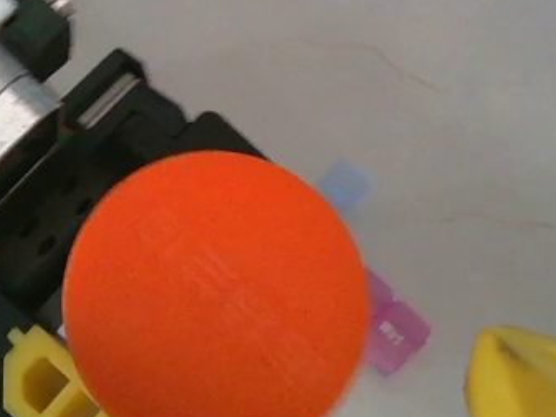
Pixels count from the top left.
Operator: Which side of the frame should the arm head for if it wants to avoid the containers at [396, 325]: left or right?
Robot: Left.
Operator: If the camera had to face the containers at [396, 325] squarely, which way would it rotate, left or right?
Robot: Right.
